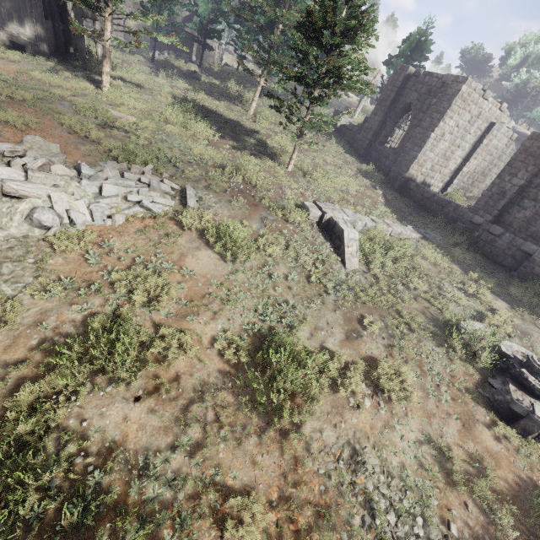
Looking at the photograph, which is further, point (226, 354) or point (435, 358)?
point (435, 358)

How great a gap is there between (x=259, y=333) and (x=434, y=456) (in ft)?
14.7

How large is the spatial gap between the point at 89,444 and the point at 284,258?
6.47 meters

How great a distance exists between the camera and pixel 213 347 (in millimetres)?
5910

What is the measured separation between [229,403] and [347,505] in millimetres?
2593

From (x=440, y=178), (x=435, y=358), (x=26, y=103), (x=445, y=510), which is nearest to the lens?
(x=445, y=510)

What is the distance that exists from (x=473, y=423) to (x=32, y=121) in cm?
1578

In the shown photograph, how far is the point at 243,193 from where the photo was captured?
10.8 m

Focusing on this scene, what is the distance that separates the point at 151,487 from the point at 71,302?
379cm

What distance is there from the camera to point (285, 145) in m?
17.2

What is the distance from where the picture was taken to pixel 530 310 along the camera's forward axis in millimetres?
10641

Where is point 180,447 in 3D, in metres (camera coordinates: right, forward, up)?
(-1.49, 4.47, -2.94)

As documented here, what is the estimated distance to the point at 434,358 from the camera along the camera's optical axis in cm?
767

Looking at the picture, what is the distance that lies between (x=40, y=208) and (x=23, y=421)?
4711mm

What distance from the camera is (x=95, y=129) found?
10.4m

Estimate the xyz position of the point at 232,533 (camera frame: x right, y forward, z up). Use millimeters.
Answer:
(-533, 3836, -3746)

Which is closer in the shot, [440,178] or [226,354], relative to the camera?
[226,354]

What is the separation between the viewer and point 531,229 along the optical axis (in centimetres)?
1302

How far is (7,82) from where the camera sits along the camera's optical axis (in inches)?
465

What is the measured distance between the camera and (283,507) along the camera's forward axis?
430 centimetres

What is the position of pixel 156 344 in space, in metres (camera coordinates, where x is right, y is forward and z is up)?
(-2.25, 5.35, -1.48)

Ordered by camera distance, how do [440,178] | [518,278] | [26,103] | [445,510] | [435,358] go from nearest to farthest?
[445,510] → [435,358] → [26,103] → [518,278] → [440,178]
